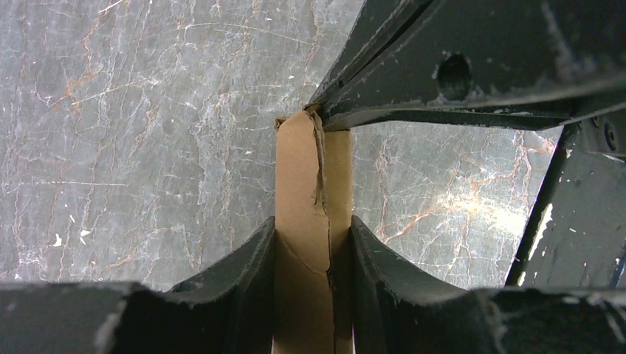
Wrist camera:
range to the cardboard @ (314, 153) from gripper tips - 5 centimetres
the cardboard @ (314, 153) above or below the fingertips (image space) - above
